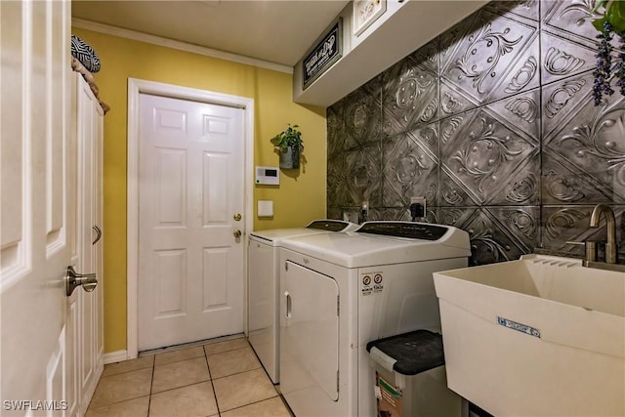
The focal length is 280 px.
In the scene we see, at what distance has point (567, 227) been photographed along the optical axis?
3.69ft

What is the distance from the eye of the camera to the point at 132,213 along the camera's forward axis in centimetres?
217

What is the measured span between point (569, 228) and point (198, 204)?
2392 mm

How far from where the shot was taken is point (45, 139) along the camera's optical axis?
1.71ft

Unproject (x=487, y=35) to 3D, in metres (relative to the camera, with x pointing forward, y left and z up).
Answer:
(1.41, -0.88, 0.87)

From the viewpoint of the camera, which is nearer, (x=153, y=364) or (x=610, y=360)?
(x=610, y=360)

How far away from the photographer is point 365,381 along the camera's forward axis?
112 cm

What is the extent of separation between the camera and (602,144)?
1034mm

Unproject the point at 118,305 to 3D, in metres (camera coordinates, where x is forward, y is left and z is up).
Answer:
(2.15, 1.48, -0.74)

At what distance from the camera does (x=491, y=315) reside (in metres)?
0.75

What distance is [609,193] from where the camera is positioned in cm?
102

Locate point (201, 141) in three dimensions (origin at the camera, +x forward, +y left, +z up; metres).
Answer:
(2.44, 0.96, 0.58)

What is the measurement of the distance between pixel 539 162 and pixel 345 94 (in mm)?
1720

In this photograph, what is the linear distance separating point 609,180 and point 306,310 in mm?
1324

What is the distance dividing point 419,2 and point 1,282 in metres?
1.77

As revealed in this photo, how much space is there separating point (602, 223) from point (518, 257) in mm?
329

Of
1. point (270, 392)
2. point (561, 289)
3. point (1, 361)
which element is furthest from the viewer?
point (270, 392)

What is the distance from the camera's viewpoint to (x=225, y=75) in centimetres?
248

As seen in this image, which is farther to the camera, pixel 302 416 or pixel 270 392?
pixel 270 392

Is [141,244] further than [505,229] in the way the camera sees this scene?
Yes

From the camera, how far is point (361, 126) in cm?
238

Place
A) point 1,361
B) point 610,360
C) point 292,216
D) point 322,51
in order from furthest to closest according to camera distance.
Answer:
point 292,216, point 322,51, point 610,360, point 1,361

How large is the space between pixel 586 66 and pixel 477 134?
1.52 feet
